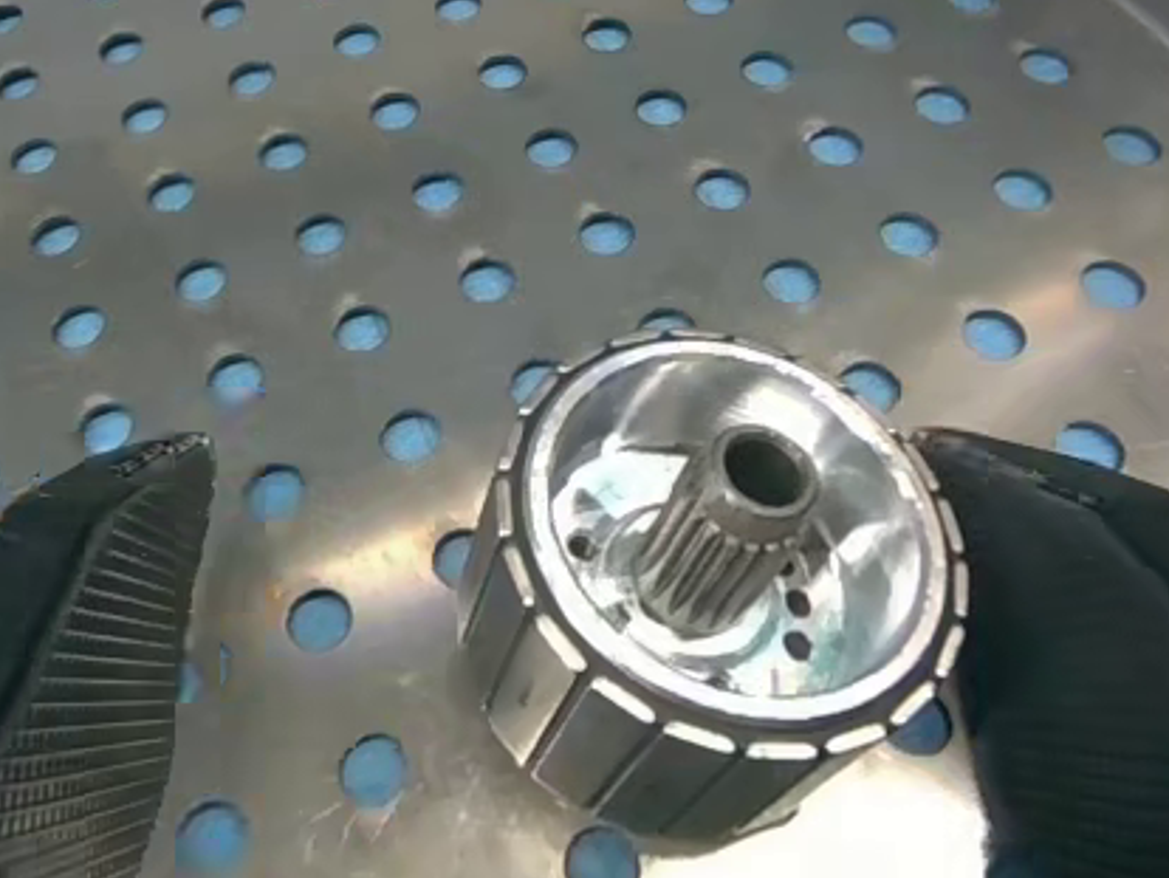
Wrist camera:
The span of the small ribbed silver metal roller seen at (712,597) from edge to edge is 3.5 cm.
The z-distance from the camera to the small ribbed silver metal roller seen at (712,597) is 8.6 cm.
